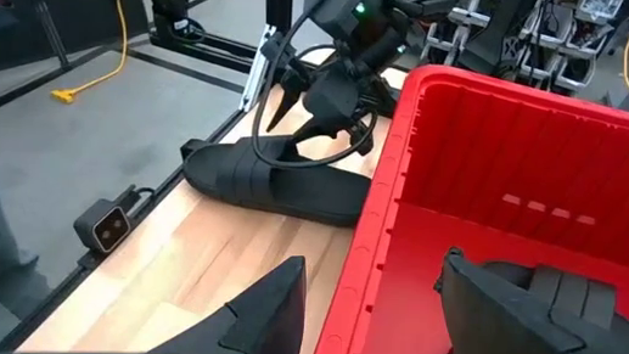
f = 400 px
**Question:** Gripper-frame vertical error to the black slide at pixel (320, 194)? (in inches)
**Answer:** down: 4.6 inches

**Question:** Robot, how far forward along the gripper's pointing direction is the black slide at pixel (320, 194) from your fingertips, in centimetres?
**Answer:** 40.3 centimetres

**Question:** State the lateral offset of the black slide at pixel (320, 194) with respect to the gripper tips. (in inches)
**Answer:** left: 1.1 inches

